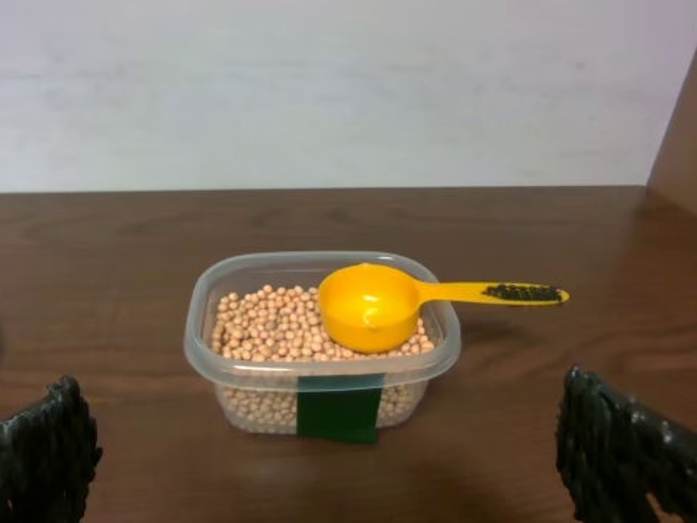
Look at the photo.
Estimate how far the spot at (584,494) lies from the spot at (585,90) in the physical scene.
65 cm
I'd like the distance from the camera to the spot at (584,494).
9 cm
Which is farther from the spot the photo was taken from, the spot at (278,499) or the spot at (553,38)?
The spot at (553,38)
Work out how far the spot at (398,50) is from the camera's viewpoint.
55 cm
